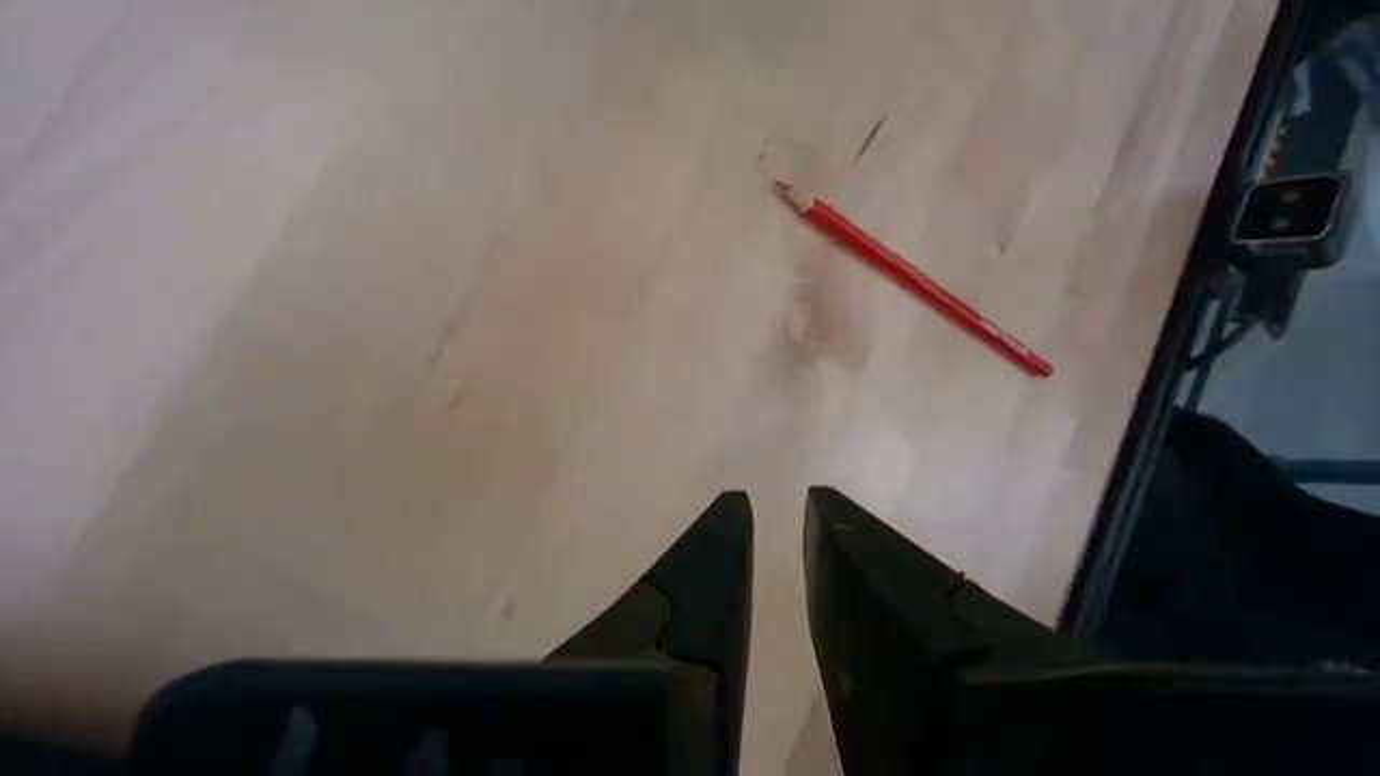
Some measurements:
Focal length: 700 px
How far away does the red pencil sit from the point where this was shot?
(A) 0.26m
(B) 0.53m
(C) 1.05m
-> A
